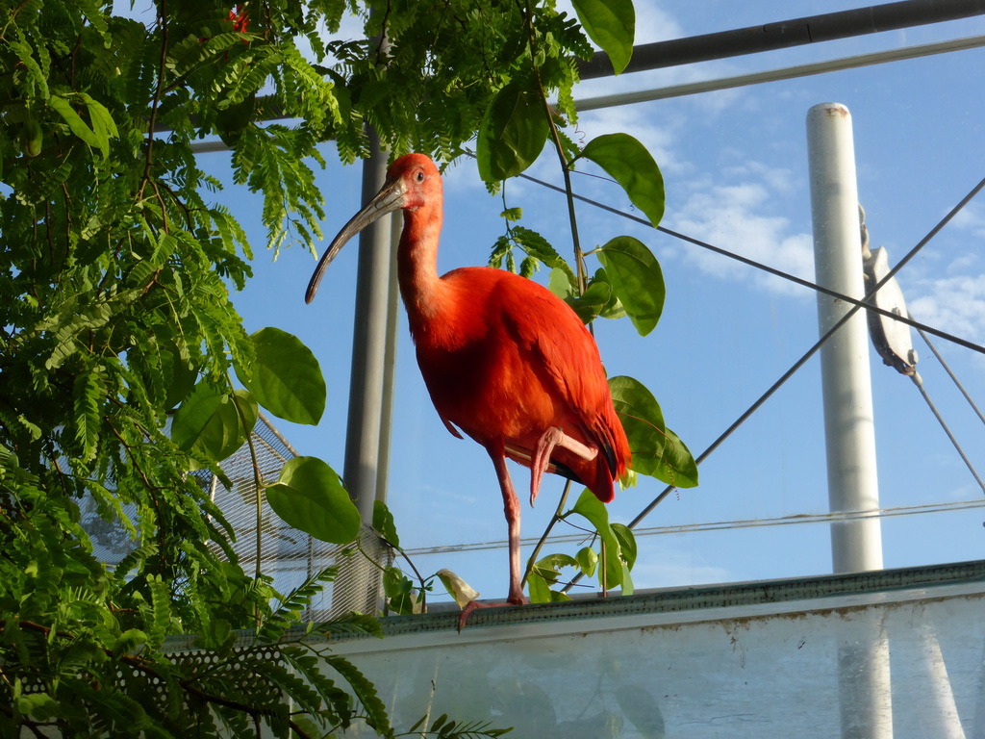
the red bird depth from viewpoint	1359 mm
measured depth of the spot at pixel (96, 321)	961 mm
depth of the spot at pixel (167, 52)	1083 mm
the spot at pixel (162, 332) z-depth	1010 mm
